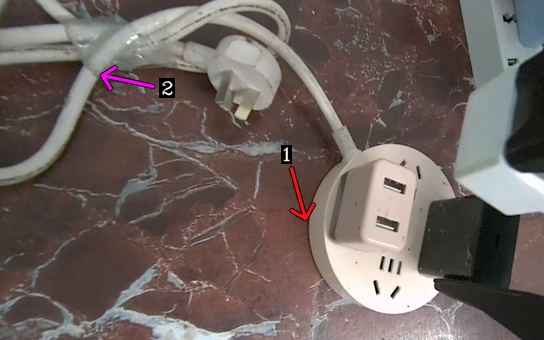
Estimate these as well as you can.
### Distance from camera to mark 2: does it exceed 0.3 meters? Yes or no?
no

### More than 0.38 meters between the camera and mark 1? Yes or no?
no

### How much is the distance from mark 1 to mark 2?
0.130 meters

